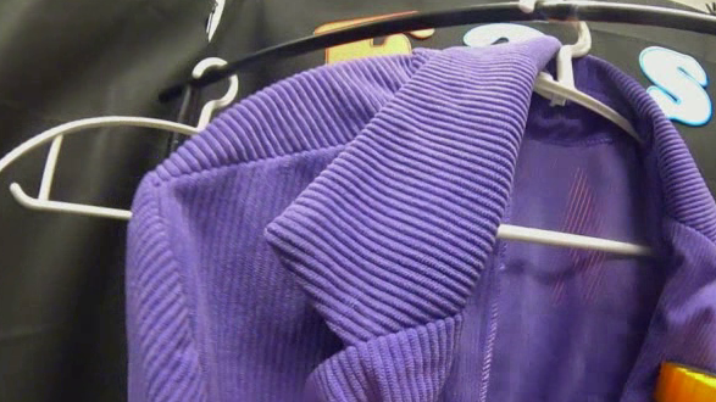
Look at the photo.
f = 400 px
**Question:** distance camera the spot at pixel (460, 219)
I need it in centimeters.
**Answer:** About 11.4 cm.

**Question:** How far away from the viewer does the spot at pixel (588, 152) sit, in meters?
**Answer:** About 0.206 m.

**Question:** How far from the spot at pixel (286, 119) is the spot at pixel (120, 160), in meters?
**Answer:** About 0.626 m.

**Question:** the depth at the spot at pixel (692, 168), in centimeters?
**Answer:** About 14.8 cm.

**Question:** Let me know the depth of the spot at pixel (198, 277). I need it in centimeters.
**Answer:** About 11.4 cm.

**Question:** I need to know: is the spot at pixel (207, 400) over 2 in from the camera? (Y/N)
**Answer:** Y.

